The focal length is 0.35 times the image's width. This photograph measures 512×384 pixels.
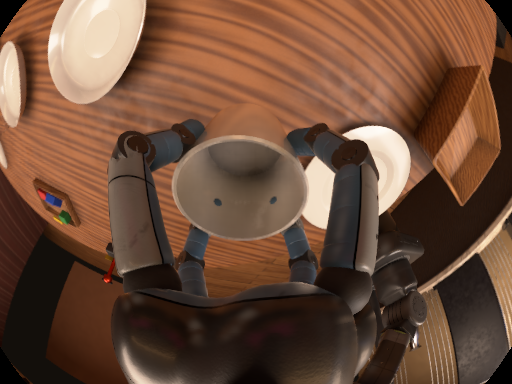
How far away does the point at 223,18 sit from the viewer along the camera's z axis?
0.15 metres

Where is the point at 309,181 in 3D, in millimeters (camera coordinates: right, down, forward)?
(93, -18, 302)

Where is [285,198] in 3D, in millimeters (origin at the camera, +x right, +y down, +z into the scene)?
(23, 5, 138)

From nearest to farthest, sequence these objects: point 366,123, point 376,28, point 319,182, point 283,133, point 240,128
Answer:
point 240,128
point 283,133
point 376,28
point 366,123
point 319,182

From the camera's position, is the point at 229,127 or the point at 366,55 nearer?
the point at 229,127

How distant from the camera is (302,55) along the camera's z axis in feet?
0.60

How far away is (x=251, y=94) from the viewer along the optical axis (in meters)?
0.22

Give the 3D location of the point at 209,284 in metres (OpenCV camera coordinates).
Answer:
(-0.762, 1.515, 2.621)

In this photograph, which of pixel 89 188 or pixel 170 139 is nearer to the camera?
pixel 170 139

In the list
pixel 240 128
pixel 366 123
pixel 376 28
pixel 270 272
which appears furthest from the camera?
pixel 270 272

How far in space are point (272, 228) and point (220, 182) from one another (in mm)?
69

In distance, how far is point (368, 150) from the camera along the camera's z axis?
0.193 feet

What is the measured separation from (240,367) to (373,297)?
2.540ft

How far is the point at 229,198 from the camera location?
6.33 inches

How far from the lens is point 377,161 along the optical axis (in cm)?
28.2

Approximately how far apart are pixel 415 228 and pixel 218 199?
6.127 ft

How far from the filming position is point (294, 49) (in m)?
0.18

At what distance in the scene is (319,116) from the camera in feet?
0.79

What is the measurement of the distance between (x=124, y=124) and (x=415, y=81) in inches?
19.78

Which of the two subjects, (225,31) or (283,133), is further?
(225,31)

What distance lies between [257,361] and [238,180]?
0.17m

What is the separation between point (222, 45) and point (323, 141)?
20.1 cm

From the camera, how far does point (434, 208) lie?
103.3 centimetres
